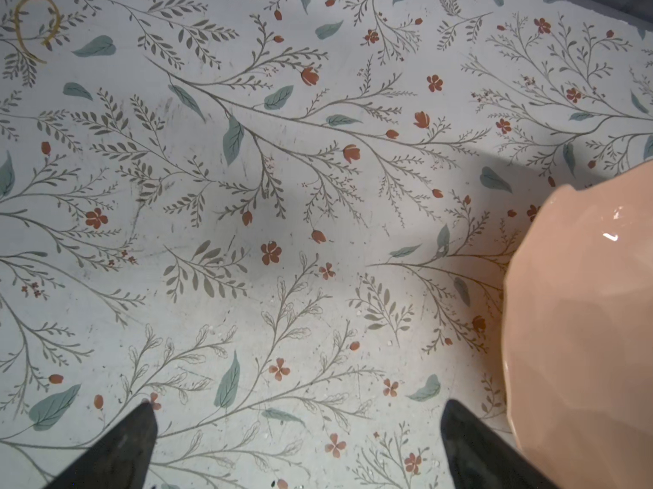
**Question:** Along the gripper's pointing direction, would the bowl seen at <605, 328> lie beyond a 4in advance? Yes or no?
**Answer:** yes

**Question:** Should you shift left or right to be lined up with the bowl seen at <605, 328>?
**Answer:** right

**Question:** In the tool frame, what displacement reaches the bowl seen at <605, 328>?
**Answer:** 10.1in right, 2.8in down, 4.8in forward

